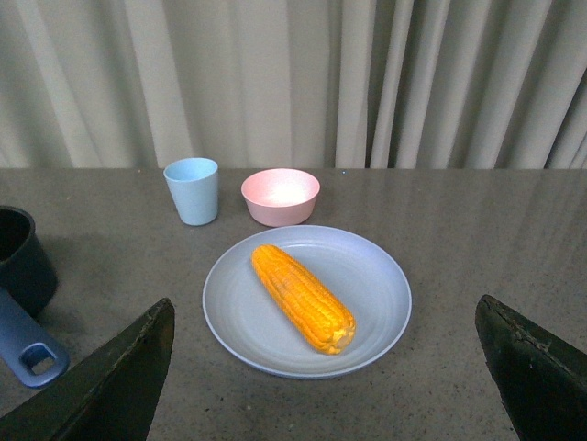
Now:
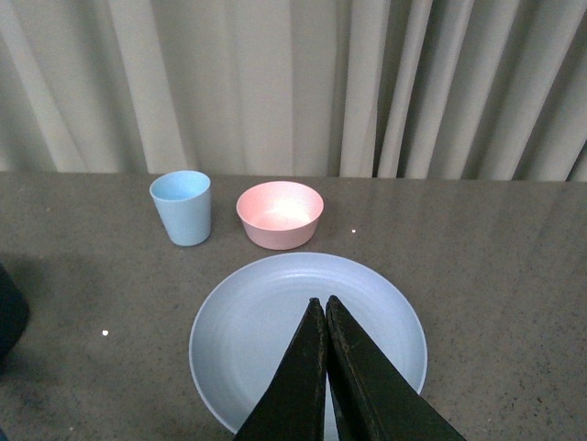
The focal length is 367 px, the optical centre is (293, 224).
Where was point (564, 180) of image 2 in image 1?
[542, 167]
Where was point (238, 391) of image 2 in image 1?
[246, 336]
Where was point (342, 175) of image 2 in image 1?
[337, 166]
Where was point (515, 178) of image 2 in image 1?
[497, 166]
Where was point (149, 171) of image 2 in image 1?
[159, 165]
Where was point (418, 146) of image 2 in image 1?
[406, 138]
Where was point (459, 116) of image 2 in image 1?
[442, 109]
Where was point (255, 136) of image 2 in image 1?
[257, 130]
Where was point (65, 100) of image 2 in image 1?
[84, 100]
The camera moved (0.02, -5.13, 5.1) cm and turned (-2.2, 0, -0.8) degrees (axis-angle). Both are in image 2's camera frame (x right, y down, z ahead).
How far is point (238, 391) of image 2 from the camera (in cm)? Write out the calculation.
Same point in image 1: (246, 336)
Lens distortion: small
Without the rotation = (246, 336) rotated by (2.2, 0, 0.8) degrees = (245, 320)
Disparity in y = 320 - 391 = -71 px
Pixels from centre = 320 - 224 = 96 px
Depth = (focal length * move down - pixels from centre * move ahead) / disparity = (367 * (-5.13) - 96 * 5.1) / (-71) = (-1882.71 - 489.6) / (-71) = -2372.31 / (-71) = 33.4 cm
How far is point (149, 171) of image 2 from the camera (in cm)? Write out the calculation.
Same point in image 1: (159, 165)
Lens distortion: small
Without the rotation = (159, 165) rotated by (2.2, 0, 0.8) degrees = (159, 149)
Disparity in y = 149 - 171 = -22 px
Pixels from centre = 149 - 224 = -75 px
Depth = (focal length * move down - pixels from centre * move ahead) / disparity = (367 * (-5.13) - (-75) * 5.1) / (-22) = (-1882.71 - (-382.5)) / (-22) = -1500.21 / (-22) = 68.2 cm
